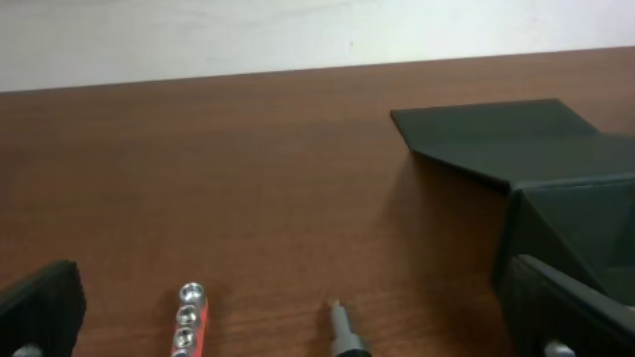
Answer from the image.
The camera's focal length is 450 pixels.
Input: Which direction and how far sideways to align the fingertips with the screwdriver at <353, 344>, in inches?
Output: Right by 1.3 inches.
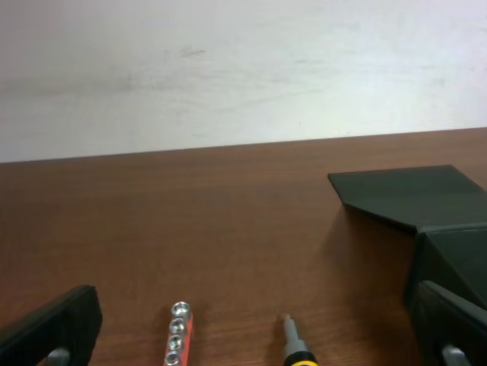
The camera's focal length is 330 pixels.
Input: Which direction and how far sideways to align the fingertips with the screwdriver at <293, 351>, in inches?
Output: Right by 1.1 inches.
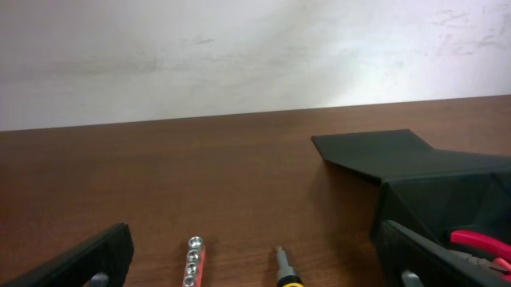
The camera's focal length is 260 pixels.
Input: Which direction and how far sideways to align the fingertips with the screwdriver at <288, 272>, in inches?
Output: Right by 1.2 inches.
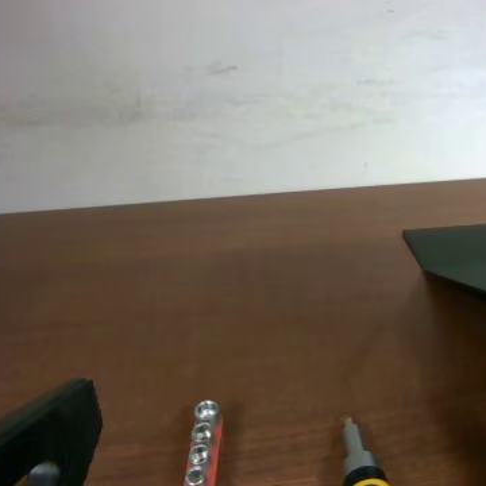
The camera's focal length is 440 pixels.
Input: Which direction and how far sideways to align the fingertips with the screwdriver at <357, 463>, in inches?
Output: Right by 1.1 inches.
